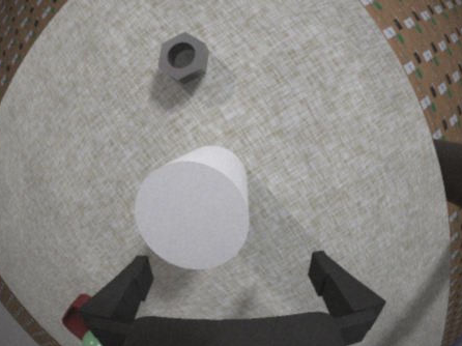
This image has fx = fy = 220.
For the tool to point directly at the nut, does it move up or down in the camera picture? Answer in a sentence.
Answer:
That's a move up.
For the tool to point directly at the cylinder, does it move up or down in the camera picture? Answer in a sentence.
Answer:
That's a move up.
For the tool to point directly at the surface at (x=391, y=95), does it move up or down in the camera picture? Answer in a sentence.
Answer:
That's a move up.
For the tool to point directly at the surface at (x=346, y=83), does it move up or down in the camera picture? Answer in a sentence.
Answer:
That's a move up.
For the tool to point directly at the surface at (x=97, y=51), does it move up or down in the camera picture? Answer in a sentence.
Answer:
That's a move up.
Identify whether the nut is left or right of the gripper in the image. Tell me briefly.
Answer:
Left, I think.
